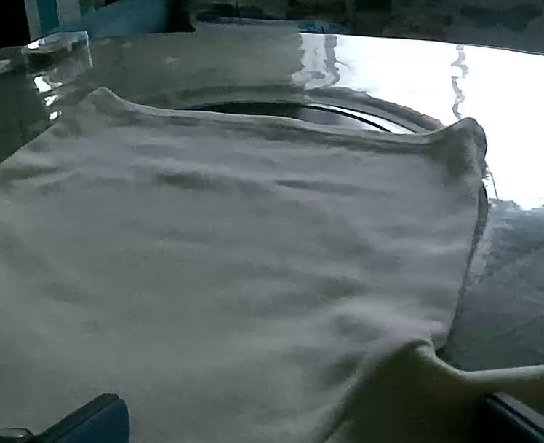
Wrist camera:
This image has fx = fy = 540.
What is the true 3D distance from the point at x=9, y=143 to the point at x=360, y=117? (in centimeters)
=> 24.8cm
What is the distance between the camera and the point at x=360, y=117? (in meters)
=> 0.350m
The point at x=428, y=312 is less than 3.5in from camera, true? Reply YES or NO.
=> NO
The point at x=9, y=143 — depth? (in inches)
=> 14.1in
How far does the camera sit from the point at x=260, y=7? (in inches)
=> 65.5in
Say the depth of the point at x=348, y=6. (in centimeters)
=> 165.9cm
